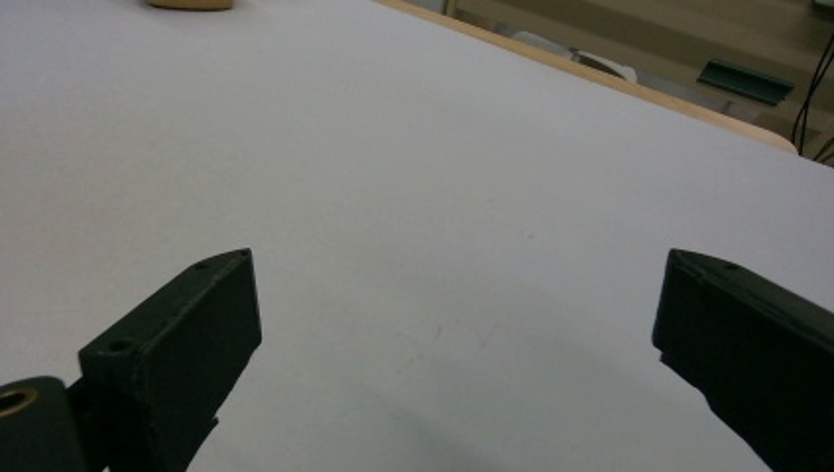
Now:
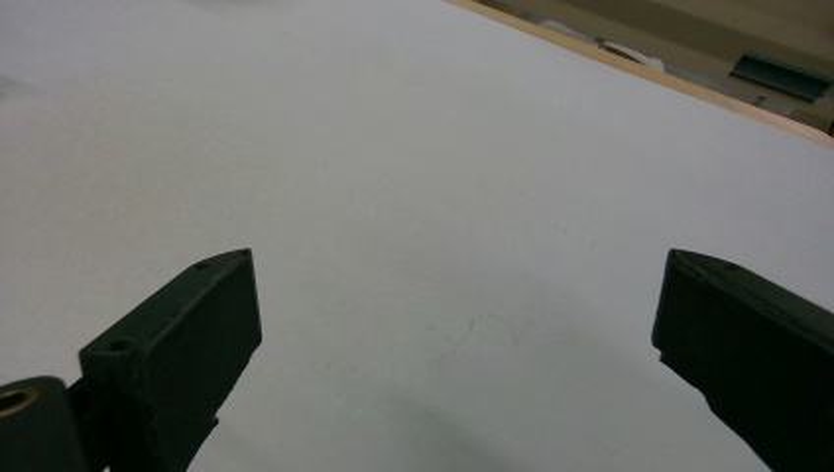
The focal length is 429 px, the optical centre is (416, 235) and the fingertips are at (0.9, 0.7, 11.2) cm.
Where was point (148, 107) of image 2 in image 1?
[118, 126]
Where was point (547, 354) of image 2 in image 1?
[526, 359]
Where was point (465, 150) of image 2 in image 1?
[438, 162]
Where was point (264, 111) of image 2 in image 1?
[236, 127]
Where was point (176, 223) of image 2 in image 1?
[145, 239]
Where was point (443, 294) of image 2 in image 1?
[416, 301]
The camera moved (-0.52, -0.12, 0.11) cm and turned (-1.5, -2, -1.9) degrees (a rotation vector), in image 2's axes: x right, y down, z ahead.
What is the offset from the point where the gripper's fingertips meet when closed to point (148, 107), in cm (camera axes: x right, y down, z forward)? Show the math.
Match in image 1: (118, 126)
Lens distortion: small
Corrected for the turn = (118, 126) rotated by (1.5, 2, 1.9) degrees = (142, 107)
Shift in x = 142 - 148 = -6 px, too small to triangulate
Estimated depth ≈ 23.2 cm
Right of the camera = (x - centre x) * depth / focal length = (148 - 416) * 23.2 / 429 = -14.5 cm
Down from the camera = (y - centre y) * depth / focal length = (107 - 235) * 23.2 / 429 = -6.9 cm
Offset = (right, down, depth) - fingertips = (-14.5, -6.9, 23.2) - (0.9, 0.7, 11.2) = (-15.4, -7.6, 12.0) cm
Is that point where the fingertips would close? no
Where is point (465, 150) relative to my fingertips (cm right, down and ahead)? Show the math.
Match in image 1: (438, 162)
Lens distortion: small
Corrected for the turn = (438, 162) rotated by (1.5, 2, 1.9) degrees = (456, 151)
Shift in x = 456 - 465 = -9 px, too small to triangulate
Estimated depth ≈ 25.0 cm
Right of the camera = (x - centre x) * depth / focal length = (465 - 416) * 25.0 / 429 = 2.9 cm
Down from the camera = (y - centre y) * depth / focal length = (150 - 235) * 25.0 / 429 = -5.0 cm
Offset = (right, down, depth) - fingertips = (2.9, -5.0, 25.0) - (0.9, 0.7, 11.2) = (2.0, -5.7, 13.8) cm
Is that point where the fingertips would close? no
